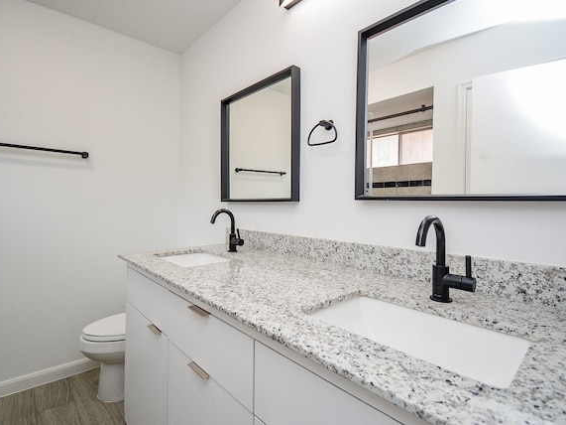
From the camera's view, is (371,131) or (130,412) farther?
(130,412)

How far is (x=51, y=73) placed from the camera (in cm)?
184

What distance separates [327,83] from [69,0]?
1767mm

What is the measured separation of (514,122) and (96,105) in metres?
2.40

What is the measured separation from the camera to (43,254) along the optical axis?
1.82m

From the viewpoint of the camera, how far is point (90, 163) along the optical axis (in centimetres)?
201

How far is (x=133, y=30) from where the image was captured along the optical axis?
2073 mm

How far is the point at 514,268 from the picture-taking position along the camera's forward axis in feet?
2.67

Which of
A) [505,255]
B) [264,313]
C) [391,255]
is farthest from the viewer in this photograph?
[391,255]

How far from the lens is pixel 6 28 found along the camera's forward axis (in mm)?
1693

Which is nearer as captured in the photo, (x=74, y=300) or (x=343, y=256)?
(x=343, y=256)

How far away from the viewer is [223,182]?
1890 mm

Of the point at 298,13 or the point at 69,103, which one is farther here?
the point at 69,103

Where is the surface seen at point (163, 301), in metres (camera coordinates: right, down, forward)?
(-0.47, 0.35, 1.11)

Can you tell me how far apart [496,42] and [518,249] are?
60 centimetres

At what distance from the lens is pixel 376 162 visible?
112cm

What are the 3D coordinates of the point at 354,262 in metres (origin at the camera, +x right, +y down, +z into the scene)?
(0.29, 0.20, 1.17)

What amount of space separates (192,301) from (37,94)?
1.89 meters

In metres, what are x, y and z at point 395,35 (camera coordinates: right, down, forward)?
(0.41, -0.65, 1.07)

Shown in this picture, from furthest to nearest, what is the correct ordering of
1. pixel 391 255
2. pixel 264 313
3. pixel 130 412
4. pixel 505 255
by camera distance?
pixel 130 412 → pixel 391 255 → pixel 505 255 → pixel 264 313

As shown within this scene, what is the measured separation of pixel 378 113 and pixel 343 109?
0.17 metres

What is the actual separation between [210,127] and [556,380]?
210 cm

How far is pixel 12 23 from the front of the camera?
1.71 m
